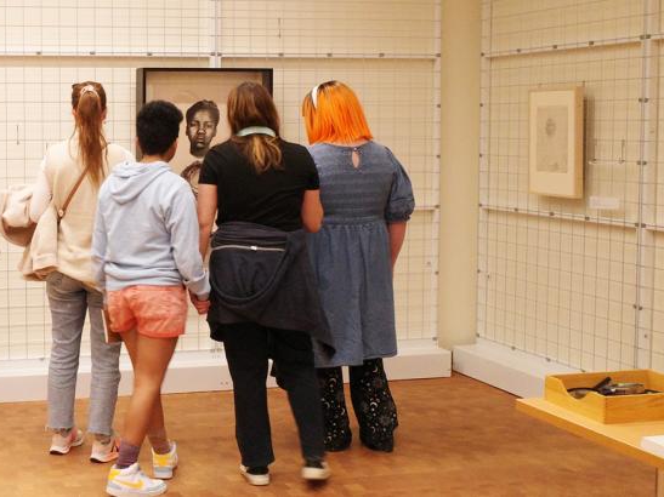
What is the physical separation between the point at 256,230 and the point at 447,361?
269 centimetres

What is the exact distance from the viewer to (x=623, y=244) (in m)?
5.87

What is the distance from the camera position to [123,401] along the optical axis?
20.7 ft

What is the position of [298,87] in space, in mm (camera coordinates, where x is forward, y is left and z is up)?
(6765, 196, 926)

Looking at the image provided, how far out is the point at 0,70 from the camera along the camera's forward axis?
626 cm

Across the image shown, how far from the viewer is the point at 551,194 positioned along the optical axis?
6.32 m

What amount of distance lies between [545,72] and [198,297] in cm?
279

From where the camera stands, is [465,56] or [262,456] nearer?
[262,456]

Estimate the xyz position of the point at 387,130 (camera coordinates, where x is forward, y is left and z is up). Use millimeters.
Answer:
(6947, -328, 697)

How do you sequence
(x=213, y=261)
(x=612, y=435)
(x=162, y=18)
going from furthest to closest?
(x=162, y=18) → (x=213, y=261) → (x=612, y=435)

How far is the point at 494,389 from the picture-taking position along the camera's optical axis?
668 cm

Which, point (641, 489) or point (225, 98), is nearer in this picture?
point (641, 489)

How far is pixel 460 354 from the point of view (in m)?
7.10

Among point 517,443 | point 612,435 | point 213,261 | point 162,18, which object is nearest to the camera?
point 612,435

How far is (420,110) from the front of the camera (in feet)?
23.0

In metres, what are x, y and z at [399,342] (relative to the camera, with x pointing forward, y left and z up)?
(7.11, -0.41, -0.57)

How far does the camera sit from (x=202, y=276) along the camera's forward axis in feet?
14.8

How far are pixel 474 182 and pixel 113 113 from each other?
88.0 inches

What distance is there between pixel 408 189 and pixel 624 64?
4.58 ft

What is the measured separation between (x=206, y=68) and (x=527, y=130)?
72.0 inches

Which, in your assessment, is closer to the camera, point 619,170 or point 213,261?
point 213,261

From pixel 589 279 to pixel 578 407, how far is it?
9.91ft

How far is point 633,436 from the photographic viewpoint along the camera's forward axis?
118 inches
